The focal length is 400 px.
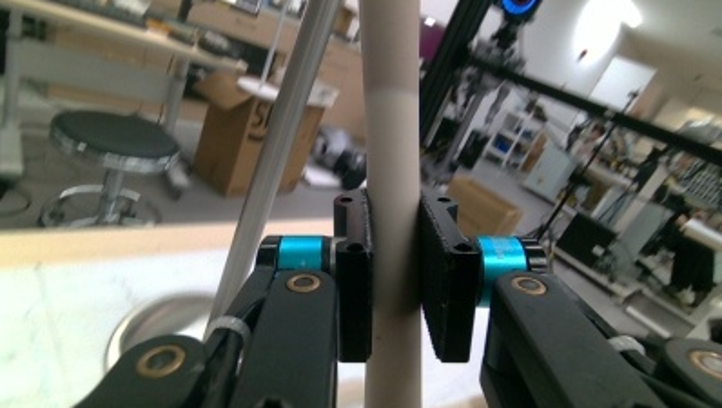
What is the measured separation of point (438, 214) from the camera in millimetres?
91

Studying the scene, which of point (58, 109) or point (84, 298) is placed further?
point (58, 109)

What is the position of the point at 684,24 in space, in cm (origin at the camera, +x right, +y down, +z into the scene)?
(391.7, -217.4, 481.6)

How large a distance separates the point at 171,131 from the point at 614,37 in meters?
5.466

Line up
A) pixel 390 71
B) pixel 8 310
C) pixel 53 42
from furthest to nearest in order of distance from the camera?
pixel 53 42 → pixel 8 310 → pixel 390 71

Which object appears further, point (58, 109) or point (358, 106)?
point (358, 106)

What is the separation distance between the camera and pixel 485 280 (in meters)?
0.079

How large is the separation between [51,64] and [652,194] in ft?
12.112

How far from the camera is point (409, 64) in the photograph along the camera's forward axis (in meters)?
0.095

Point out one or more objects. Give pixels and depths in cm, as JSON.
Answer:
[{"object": "cream handle", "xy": [392, 153], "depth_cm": 9.6}]

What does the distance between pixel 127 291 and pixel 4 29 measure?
2.503 metres

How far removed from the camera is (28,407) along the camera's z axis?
0.771ft

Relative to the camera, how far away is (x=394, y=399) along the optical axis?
3.73 inches

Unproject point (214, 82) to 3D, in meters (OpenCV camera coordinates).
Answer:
(-0.652, -0.543, 1.745)

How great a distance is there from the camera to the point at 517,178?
5.155 metres

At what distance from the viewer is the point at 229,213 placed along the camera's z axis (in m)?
1.825

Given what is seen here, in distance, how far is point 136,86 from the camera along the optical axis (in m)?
1.741

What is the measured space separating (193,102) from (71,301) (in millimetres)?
2445
